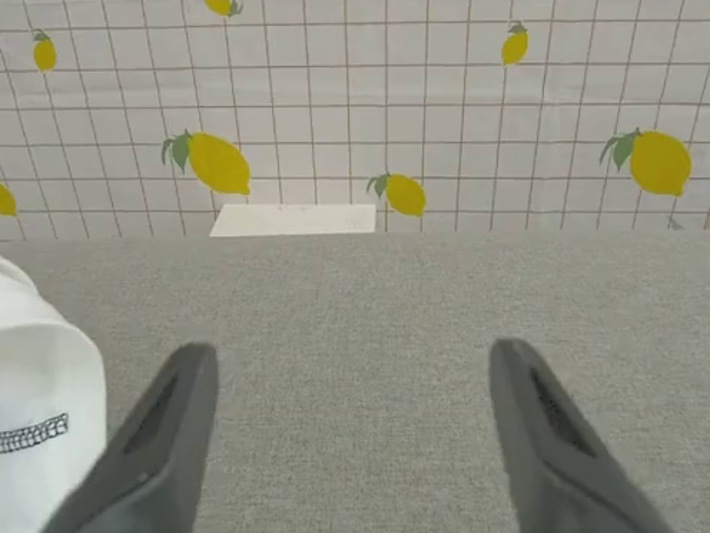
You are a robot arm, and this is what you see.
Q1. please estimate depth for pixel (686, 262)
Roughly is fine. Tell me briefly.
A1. 410 millimeters or so.

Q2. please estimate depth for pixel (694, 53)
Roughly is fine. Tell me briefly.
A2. 862 millimeters or so.

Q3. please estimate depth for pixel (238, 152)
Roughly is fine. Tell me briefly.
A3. 948 millimeters or so.

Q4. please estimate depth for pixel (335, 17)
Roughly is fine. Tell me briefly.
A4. 857 millimeters or so.

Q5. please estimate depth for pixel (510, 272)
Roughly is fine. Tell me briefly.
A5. 405 millimeters or so.

